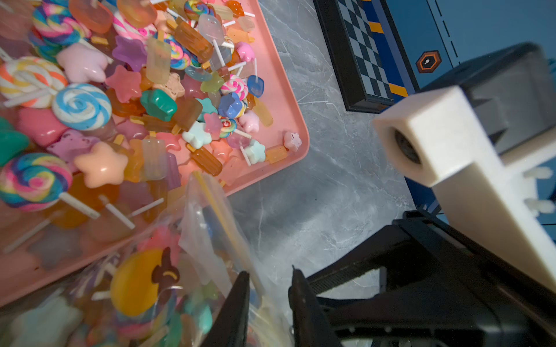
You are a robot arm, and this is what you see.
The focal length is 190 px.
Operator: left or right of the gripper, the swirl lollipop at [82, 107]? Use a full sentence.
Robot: Relative to the gripper, the swirl lollipop at [82, 107] is on the left.
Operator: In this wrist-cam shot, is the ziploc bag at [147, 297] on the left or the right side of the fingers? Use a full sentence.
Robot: With the gripper as reference, the ziploc bag at [147, 297] sits to the left.
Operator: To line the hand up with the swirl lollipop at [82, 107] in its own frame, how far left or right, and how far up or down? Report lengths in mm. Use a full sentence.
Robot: Move the gripper 112 millimeters to the left and 67 millimeters up.
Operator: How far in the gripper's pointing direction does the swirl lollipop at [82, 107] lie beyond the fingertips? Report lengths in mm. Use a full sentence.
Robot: For the fingertips to be even with the swirl lollipop at [82, 107], the arm must advance 56 millimeters.
